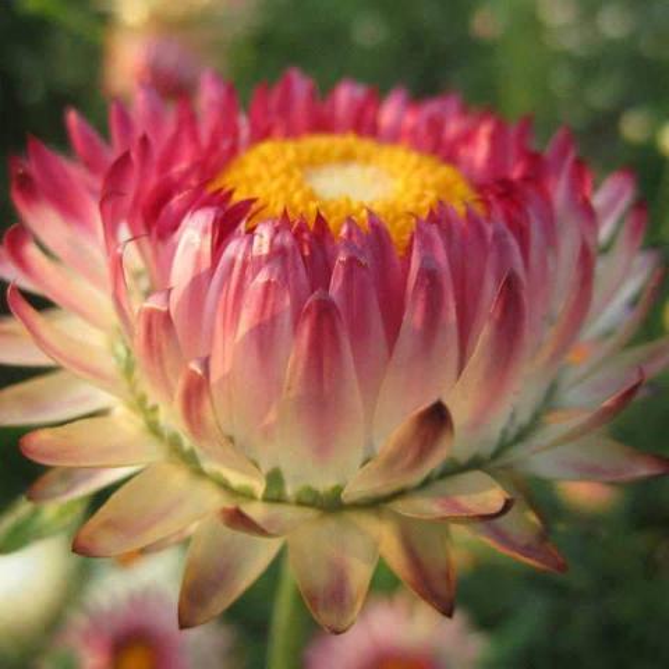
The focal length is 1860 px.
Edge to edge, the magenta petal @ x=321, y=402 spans 0.6 cm.
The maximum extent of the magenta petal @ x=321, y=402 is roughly 1.4 cm.
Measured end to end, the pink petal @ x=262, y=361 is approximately 1.5 cm.
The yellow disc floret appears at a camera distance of 15.6 cm.
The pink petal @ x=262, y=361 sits 13.7 cm from the camera.
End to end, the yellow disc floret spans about 2.1 cm.
